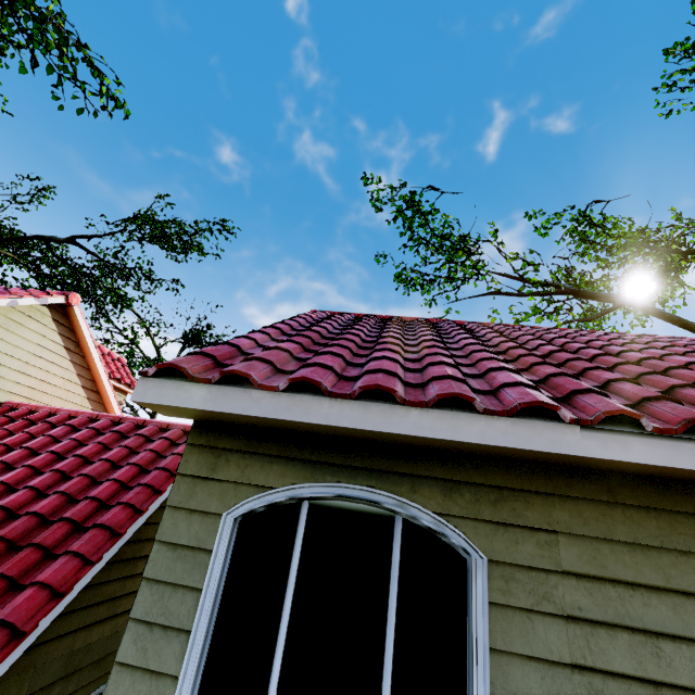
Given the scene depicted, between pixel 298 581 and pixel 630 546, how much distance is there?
237 cm

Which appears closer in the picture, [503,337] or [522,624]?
[522,624]

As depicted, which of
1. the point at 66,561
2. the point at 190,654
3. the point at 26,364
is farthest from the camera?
the point at 26,364

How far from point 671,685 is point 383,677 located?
5.72 feet

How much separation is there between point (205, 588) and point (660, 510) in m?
3.34

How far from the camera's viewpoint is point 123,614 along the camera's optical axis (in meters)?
5.41

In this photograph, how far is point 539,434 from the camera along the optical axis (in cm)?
234

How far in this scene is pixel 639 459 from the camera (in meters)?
2.22

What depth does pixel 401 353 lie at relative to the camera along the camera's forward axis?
12.4ft

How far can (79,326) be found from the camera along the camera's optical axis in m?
9.45

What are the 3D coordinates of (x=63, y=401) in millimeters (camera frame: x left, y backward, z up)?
(7699, -9422, -1457)

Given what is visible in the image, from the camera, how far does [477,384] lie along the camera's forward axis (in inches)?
118

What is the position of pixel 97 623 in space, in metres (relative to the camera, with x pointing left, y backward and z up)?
(3.54, -4.91, -3.91)

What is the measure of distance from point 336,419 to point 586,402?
181 centimetres

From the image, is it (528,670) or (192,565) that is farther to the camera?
(192,565)

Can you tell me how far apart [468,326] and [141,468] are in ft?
21.6

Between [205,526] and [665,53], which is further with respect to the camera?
[665,53]

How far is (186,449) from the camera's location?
3027 millimetres

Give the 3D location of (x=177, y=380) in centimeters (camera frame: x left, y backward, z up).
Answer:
(136, -279, -27)

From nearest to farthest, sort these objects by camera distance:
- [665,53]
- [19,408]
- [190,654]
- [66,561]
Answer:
[190,654] < [66,561] < [19,408] < [665,53]

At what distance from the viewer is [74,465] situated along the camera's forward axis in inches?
237

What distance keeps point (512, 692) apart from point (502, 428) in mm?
1603

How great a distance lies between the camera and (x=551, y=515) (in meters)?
2.55
